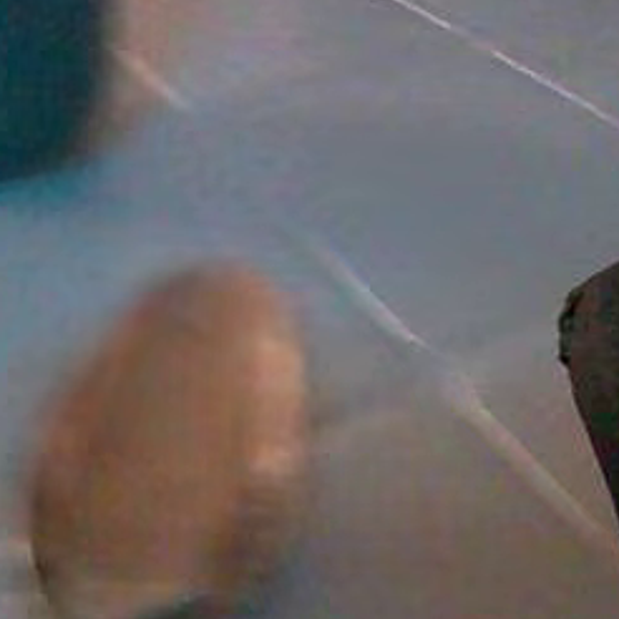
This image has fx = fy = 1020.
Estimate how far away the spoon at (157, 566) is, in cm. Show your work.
Real size ≈ 3.2 cm
Opposite edges: (34, 549), (261, 582)
Apparent size = √((261 - 34)² + (582 - 549)²) = 229 px
Distance = focal length · real size / apparent size = 1020 · 3.2 / 229 = 14.3 cm
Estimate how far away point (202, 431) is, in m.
0.161
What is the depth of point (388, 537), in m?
0.143
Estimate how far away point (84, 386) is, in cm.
17.1
